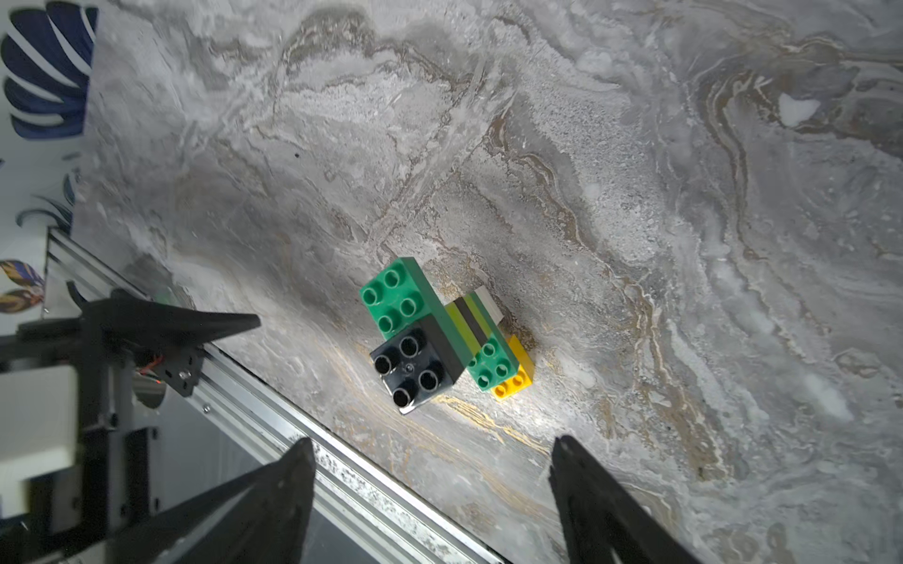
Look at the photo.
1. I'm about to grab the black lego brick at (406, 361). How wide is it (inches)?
~1.4 in.
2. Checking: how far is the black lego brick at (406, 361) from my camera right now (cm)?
~14.4 cm.
